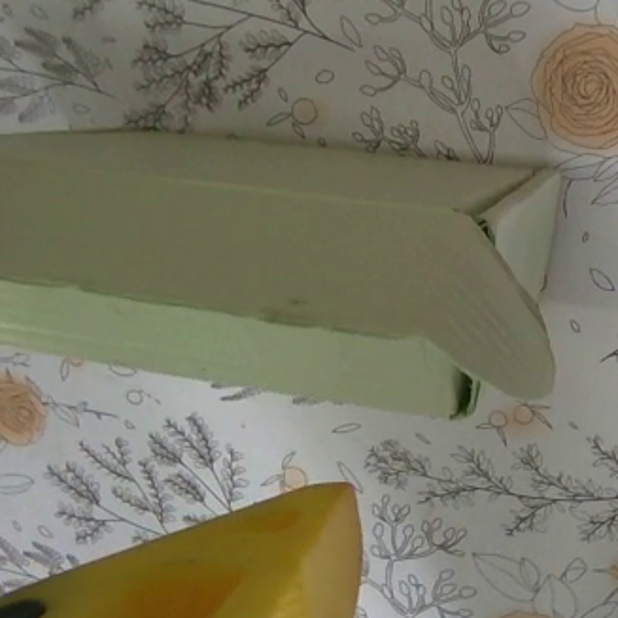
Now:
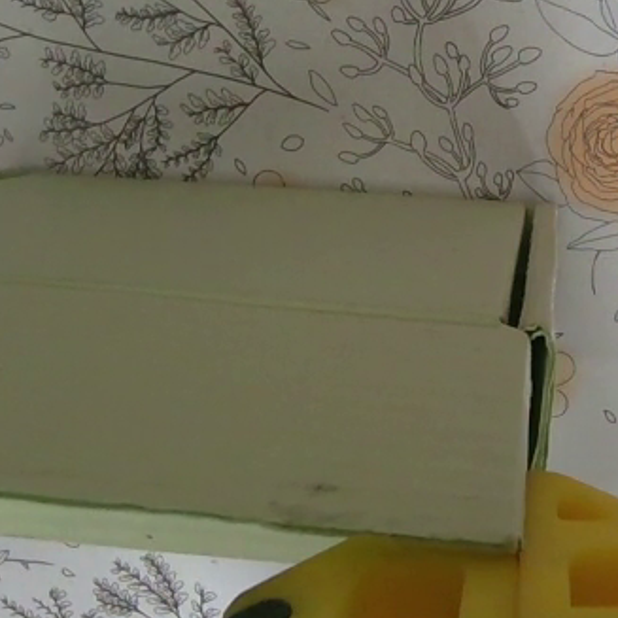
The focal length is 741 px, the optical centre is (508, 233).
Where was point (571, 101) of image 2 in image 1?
[553, 49]
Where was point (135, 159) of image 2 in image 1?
[202, 86]
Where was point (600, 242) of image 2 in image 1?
[572, 172]
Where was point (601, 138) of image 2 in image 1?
[577, 82]
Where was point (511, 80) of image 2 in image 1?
[504, 29]
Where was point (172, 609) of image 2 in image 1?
[208, 464]
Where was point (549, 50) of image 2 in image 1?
[536, 5]
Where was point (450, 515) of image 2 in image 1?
moved
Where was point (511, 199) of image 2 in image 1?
[499, 132]
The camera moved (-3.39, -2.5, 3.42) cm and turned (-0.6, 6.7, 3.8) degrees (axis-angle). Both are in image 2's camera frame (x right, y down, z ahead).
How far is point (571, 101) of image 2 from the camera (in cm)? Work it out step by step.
Same point in image 1: (553, 49)
Lens distortion: small
With the camera's turn undone = (553, 49) rotated by (0.6, -6.7, -3.8) degrees = (454, 41)
Shift in x = 454 - 571 = -117 px
Pixels from centre = 454 - 508 = -54 px
Depth = (focal length * move right - pixels from centre * move ahead) / shift = (741 * (-3.39) - (-54) * 3.42) / (-117) = (-2511.99 - (-184.68)) / (-117) = -2327.31 / (-117) = 19.9 cm
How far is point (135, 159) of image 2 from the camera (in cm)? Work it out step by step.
Same point in image 1: (202, 86)
Lens distortion: small
With the camera's turn undone = (202, 86) rotated by (0.6, -6.7, -3.8) degrees = (84, 94)
Shift in y = 94 - 159 = -65 px
Pixels from centre = 94 - 233 = -139 px
Depth = (focal length * move down - pixels from centre * move ahead) / shift = (741 * (-2.5) - (-139) * 3.42) / (-65) = (-1852.5 - (-475.38)) / (-65) = -1377.12 / (-65) = 21.2 cm
